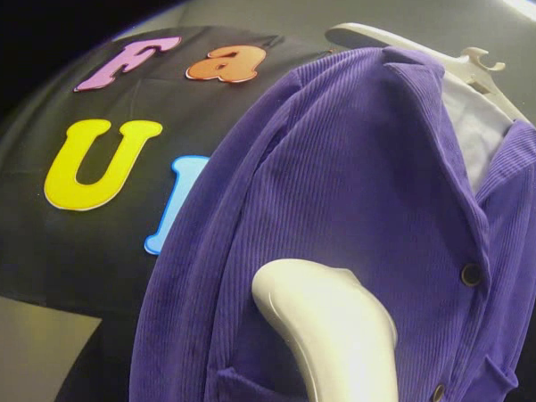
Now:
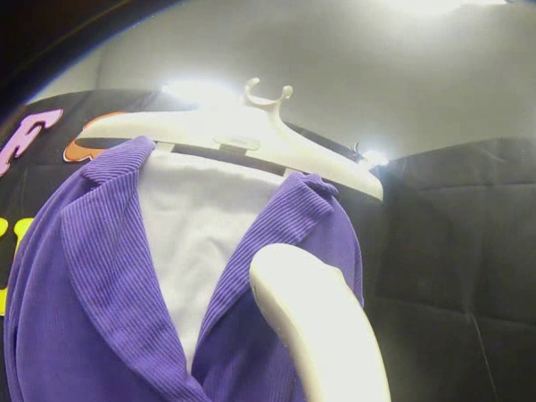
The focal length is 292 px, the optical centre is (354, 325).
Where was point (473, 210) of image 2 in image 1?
out of view
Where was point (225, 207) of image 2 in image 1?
[484, 122]
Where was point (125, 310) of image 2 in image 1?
[450, 153]
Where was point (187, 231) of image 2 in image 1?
[464, 126]
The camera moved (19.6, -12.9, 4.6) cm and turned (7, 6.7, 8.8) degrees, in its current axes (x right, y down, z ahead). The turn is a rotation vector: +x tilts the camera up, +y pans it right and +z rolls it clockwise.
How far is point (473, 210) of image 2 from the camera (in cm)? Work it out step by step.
Same point in image 1: out of view, so can't triangulate
Depth ≈ 65.2 cm
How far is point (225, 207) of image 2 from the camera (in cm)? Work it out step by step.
Same point in image 1: (484, 122)
Lens distortion: too large to triangulate
Depth ≈ 22.7 cm
